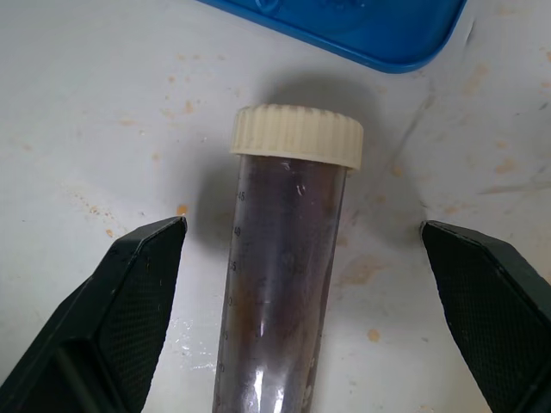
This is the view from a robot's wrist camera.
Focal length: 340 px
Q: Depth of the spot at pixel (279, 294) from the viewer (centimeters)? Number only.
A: 8
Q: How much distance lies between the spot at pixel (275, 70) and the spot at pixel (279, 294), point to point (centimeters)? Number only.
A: 7
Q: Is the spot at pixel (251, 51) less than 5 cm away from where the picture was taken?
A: nope
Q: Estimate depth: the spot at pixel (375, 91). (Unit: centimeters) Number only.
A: 11
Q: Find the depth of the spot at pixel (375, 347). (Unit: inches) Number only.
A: 4
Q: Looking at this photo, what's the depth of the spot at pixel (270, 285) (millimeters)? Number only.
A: 85
